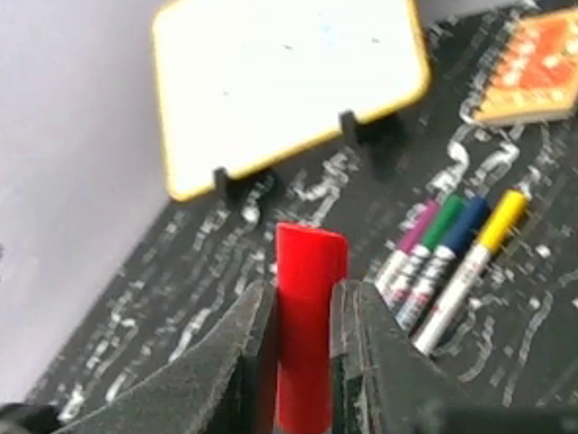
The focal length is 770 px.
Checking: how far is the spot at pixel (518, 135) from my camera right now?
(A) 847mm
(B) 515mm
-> B
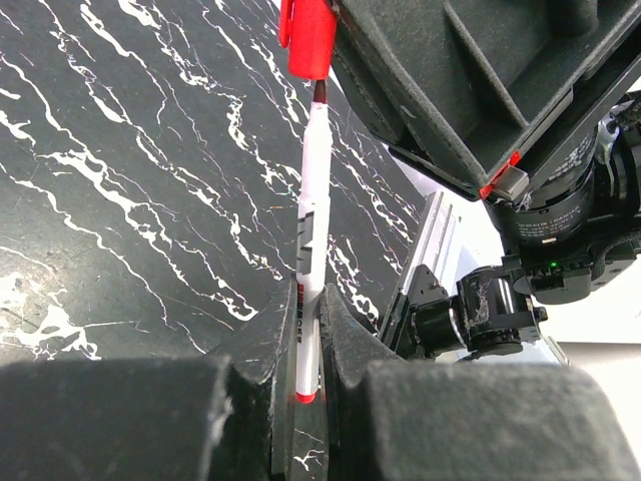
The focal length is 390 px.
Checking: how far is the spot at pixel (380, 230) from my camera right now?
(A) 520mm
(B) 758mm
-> A
